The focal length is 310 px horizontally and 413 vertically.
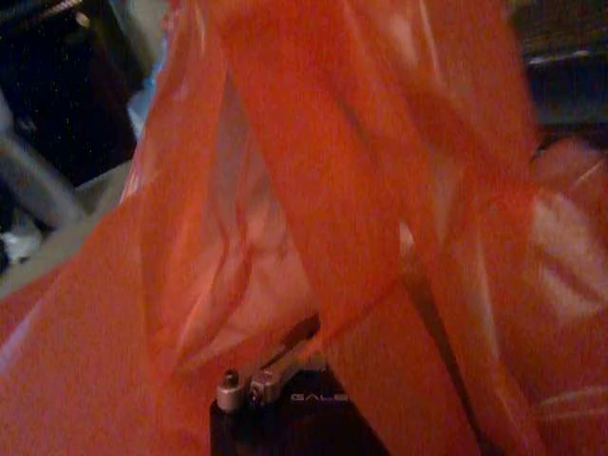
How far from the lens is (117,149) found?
5.908 ft
